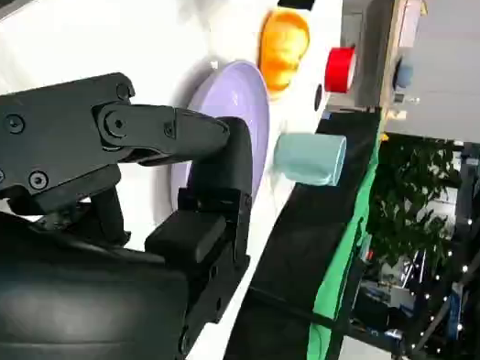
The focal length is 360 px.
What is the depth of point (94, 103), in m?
0.081
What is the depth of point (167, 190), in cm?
31.6
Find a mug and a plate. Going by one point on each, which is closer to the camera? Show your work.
Mug: pixel (308, 158), depth ~ 53.3 cm
Plate: pixel (244, 101), depth ~ 38.8 cm
Compare the depths: 38.8 < 53.3
Closer: plate
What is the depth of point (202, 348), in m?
0.499
